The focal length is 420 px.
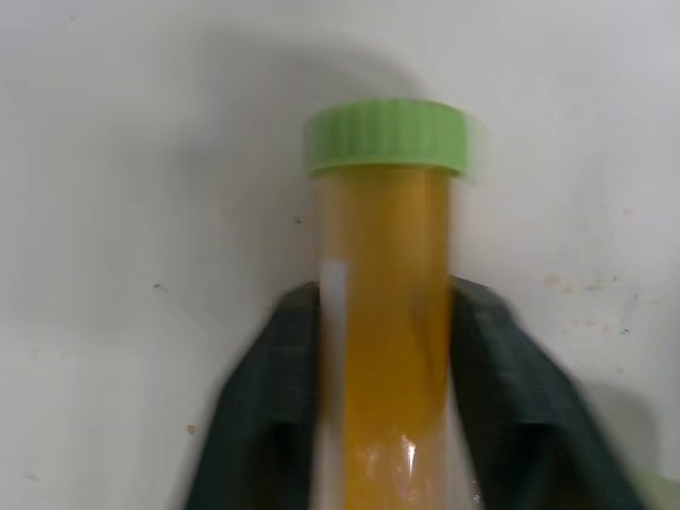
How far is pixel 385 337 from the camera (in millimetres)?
82

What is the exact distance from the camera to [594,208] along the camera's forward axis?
0.107 m

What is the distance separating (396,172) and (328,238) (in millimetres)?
19

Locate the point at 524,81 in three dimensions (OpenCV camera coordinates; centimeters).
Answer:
(4.5, -4.4, 10.3)

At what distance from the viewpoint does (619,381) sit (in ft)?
0.363

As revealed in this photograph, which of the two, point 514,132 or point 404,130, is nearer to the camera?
point 404,130

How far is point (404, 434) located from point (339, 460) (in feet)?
0.050

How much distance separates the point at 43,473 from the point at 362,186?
11.0 cm

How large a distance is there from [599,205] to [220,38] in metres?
0.103

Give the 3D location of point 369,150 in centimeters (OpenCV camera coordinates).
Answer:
(0.5, -2.0, 7.7)

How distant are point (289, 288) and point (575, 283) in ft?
0.243

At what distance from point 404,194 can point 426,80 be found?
3.8 centimetres

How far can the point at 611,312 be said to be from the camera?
0.360ft

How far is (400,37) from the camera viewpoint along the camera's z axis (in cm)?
10.0

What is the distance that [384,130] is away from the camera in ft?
0.251

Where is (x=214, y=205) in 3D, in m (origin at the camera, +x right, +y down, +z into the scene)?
(-0.031, -0.012, 0.101)

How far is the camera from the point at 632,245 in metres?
0.108

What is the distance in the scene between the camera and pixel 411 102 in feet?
0.250

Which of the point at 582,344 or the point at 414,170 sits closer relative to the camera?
the point at 414,170

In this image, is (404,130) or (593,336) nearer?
(404,130)

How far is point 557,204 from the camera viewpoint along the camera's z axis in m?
0.107
